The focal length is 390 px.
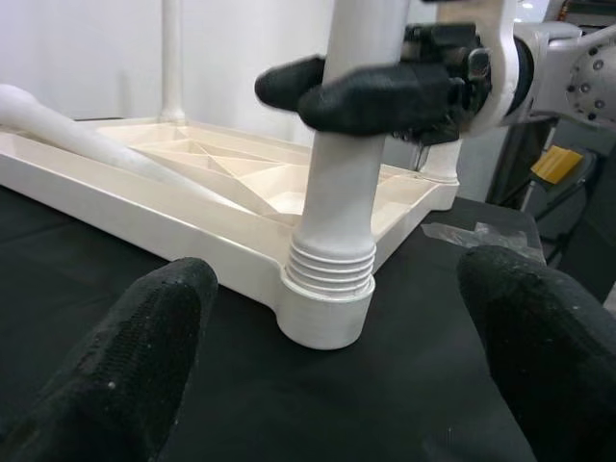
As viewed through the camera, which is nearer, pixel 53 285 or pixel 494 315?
pixel 494 315

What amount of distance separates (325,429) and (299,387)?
0.028 metres

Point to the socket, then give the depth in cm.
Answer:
[323, 320], 20.9 cm

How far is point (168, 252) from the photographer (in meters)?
0.264

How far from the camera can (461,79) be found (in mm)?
176

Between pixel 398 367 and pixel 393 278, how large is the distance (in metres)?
0.111

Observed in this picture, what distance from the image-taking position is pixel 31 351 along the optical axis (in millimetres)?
196

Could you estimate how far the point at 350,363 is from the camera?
0.226 m

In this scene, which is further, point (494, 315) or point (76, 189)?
point (76, 189)

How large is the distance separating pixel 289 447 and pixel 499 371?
12.1 centimetres

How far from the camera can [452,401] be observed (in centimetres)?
20.6

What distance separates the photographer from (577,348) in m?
0.062

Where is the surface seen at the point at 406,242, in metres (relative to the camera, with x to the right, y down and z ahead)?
(0.100, 0.012, 0.416)

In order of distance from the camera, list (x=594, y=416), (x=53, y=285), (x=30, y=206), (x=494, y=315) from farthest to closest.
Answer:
(x=30, y=206)
(x=53, y=285)
(x=494, y=315)
(x=594, y=416)

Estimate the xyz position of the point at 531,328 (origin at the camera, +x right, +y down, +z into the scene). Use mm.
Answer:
(40, 18, 71)

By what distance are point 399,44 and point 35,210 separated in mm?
328

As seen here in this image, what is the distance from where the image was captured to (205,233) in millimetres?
240

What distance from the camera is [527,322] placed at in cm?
7.2
